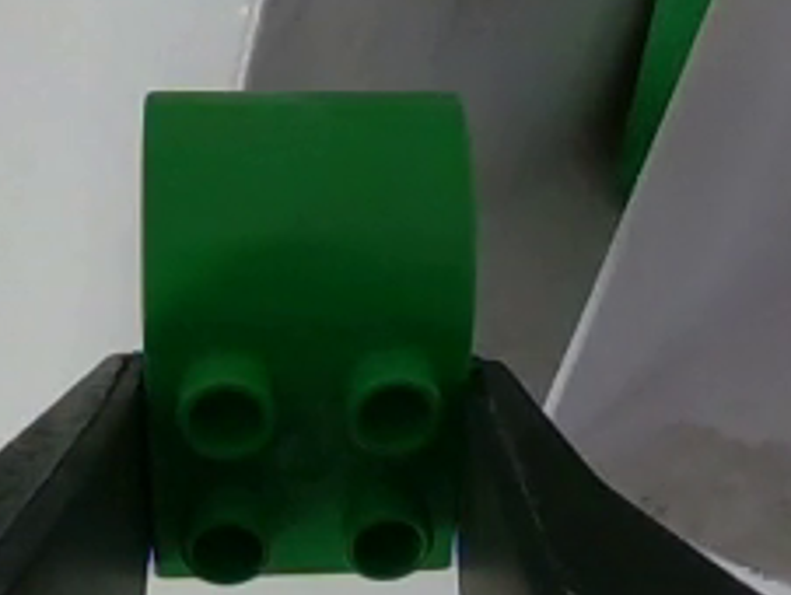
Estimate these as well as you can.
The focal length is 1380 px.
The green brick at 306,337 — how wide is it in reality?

Something like 3.1 centimetres.

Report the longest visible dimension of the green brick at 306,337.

I'd put the green brick at 306,337 at 4.8 centimetres.

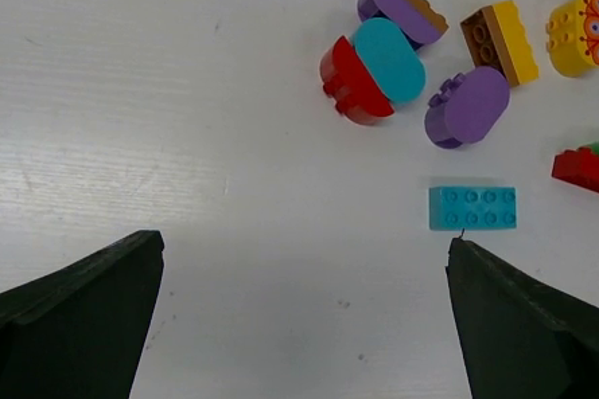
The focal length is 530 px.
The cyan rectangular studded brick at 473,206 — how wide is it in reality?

Something like 3.2 centimetres.

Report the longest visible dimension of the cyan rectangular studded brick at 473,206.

I'd put the cyan rectangular studded brick at 473,206 at 6.7 centimetres.

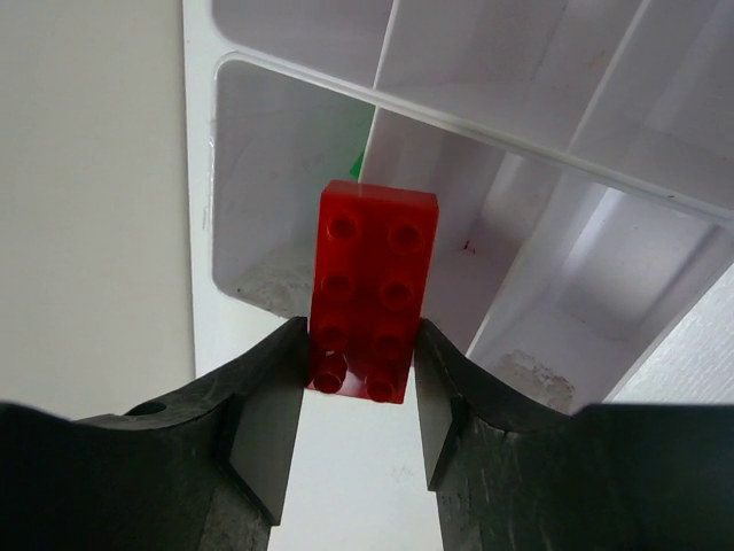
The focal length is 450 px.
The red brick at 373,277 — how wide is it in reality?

Something like 3.2 centimetres.

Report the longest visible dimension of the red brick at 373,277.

I'd put the red brick at 373,277 at 6.8 centimetres.

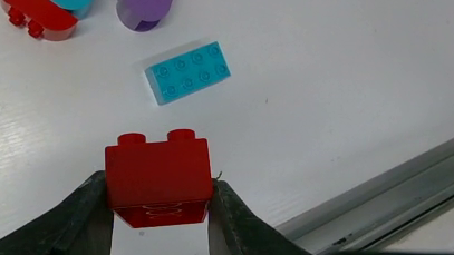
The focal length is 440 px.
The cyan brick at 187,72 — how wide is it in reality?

Something like 3.1 centimetres.

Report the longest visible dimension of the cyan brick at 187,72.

I'd put the cyan brick at 187,72 at 6.7 centimetres.

